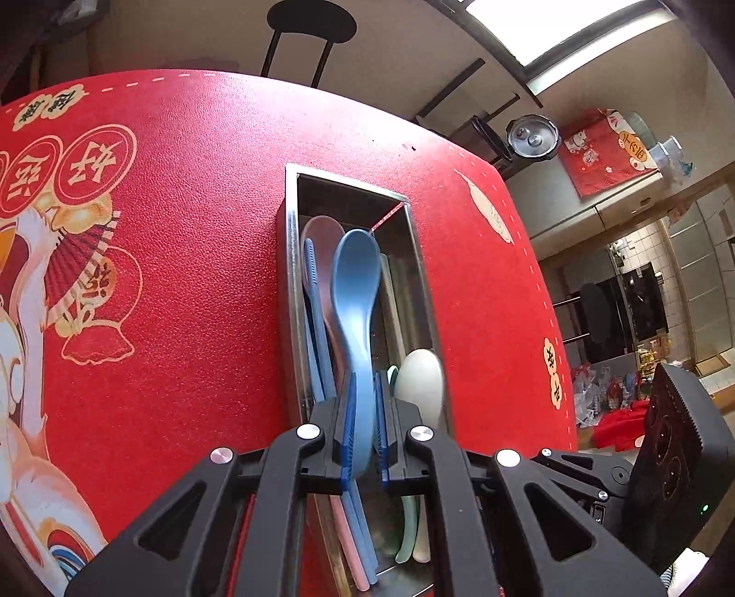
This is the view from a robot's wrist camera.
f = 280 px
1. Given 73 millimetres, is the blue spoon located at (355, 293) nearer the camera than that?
nope
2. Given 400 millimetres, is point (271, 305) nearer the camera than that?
yep
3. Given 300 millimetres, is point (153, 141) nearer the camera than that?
yep
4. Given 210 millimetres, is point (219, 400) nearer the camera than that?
yep
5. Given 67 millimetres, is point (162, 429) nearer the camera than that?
nope
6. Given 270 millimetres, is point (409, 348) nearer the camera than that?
yep
